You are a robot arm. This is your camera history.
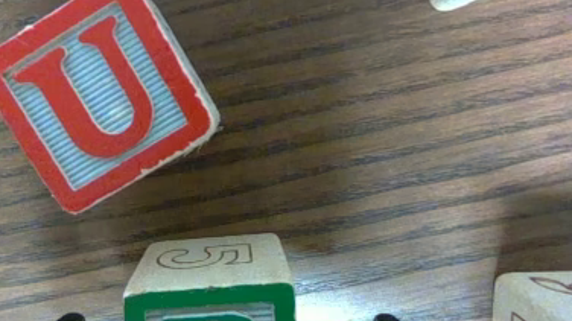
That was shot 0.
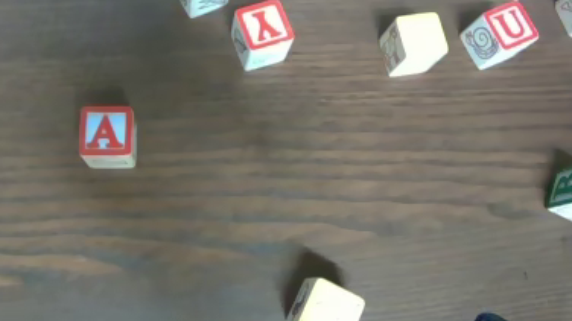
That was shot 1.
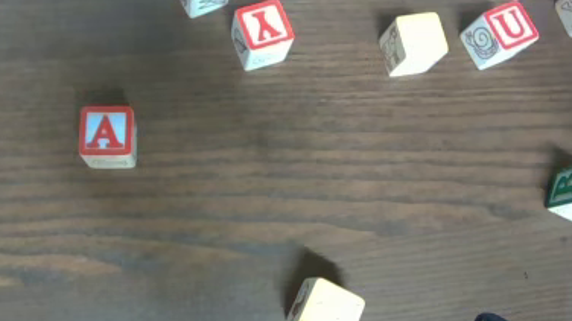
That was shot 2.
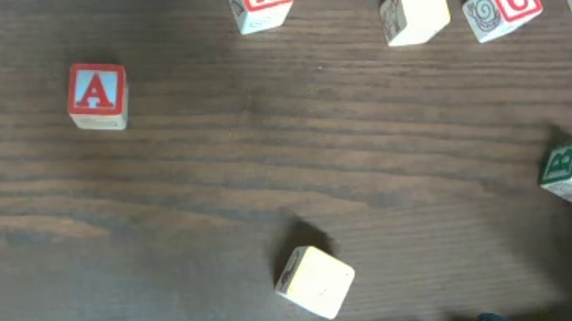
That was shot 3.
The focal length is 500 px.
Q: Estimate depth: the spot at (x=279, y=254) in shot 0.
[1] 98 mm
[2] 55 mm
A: [1] 98 mm
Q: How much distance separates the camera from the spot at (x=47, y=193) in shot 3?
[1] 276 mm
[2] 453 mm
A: [1] 276 mm
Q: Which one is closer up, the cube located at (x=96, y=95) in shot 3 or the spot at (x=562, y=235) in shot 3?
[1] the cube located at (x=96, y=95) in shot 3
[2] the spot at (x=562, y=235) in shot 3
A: [1] the cube located at (x=96, y=95) in shot 3
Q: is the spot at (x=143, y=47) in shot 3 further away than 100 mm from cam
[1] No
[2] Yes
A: [2] Yes
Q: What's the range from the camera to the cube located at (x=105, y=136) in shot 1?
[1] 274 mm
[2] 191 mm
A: [1] 274 mm
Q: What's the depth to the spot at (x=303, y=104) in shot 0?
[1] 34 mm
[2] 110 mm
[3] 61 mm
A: [2] 110 mm
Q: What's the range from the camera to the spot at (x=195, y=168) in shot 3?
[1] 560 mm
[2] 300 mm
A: [2] 300 mm
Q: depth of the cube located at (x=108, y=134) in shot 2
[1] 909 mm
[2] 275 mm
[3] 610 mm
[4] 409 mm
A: [2] 275 mm
